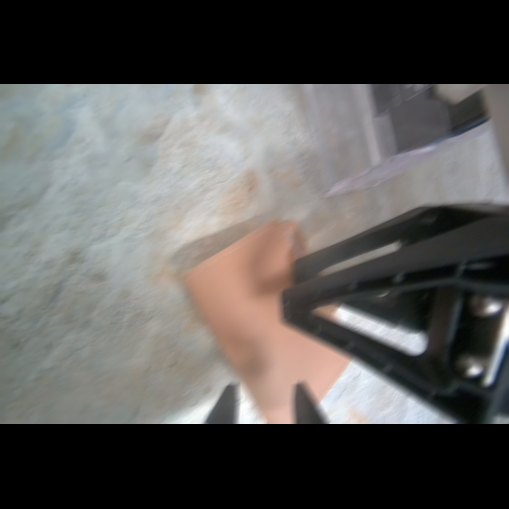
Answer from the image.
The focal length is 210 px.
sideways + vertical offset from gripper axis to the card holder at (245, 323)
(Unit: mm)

left: 11, then up: 9

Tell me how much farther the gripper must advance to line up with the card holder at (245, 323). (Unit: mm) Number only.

36

